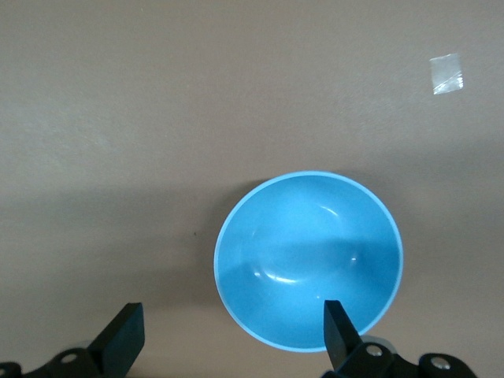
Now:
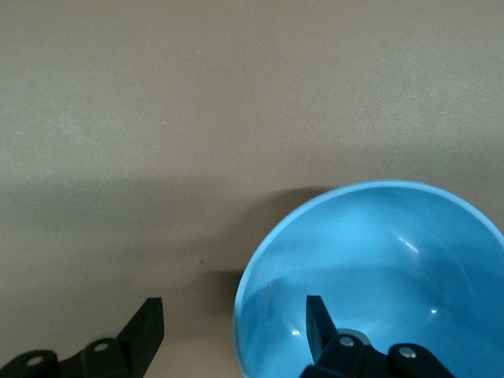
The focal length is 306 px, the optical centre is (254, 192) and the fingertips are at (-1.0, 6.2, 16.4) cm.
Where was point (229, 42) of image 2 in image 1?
[209, 78]
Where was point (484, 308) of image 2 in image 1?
[381, 264]
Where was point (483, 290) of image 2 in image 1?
[381, 252]
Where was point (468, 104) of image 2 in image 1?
[379, 116]
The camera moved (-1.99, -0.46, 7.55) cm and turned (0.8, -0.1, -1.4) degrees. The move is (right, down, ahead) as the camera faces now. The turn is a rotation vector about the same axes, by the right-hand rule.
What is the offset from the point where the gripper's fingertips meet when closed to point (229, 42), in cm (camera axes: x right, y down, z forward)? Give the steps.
Match in image 1: (209, 78)
Lens distortion: small
With the camera's turn undone = (209, 78) rotated by (-0.8, 0.1, 1.4) degrees = (213, 82)
Parallax in y = 82 − 42 = 40 px
Pixels from centre = 82 − 192 = -110 px
Depth = (focal length × move down − pixels from centre × move ahead) / parallax = (306 × (-0.46) − (-110) × 7.55) / 40 = (-140.76 − (-830.5)) / 40 = 689.74 / 40 = 17.2 cm
Right of the camera = (x − centre x) × depth / focal length = (229 − 254) × 17.2 / 306 = -1.4 cm
Down from the camera = (y − centre y) × depth / focal length = (42 − 192) × 17.2 / 306 = -8.4 cm
Offset = (right, down, depth) − fingertips = (-1.4, -8.4, 17.2) − (-1.0, 6.2, 16.4) = (-0.4, -14.6, 0.8) cm
If I closed now, would that point be between the fingertips? no
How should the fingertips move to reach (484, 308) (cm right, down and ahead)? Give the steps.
Match in image 1: (381, 264)
Lens distortion: small
With the camera's turn undone = (381, 264) rotated by (-0.8, 0.1, 1.4) degrees = (380, 272)
Parallax in x = 380 − 484 = -104 px
Pixels from centre = 380 − 254 = 126 px
Depth = (focal length × move right − pixels from centre × move ahead) / parallax = (306 × (-1.99) − 126 × 7.55) / (-104) = (-608.94 − 951.3) / (-104) = -1560.24 / (-104) = 15.0 cm
Right of the camera = (x − centre x) × depth / focal length = (484 − 254) × 15.0 / 306 = 11.3 cm
Down from the camera = (y − centre y) × depth / focal length = (308 − 192) × 15.0 / 306 = 5.7 cm
Offset = (right, down, depth) − fingertips = (11.3, 5.7, 15.0) − (-1.0, 6.2, 16.4) = (12.3, -0.5, -1.4) cm
If I closed now, would that point be between the fingertips? no
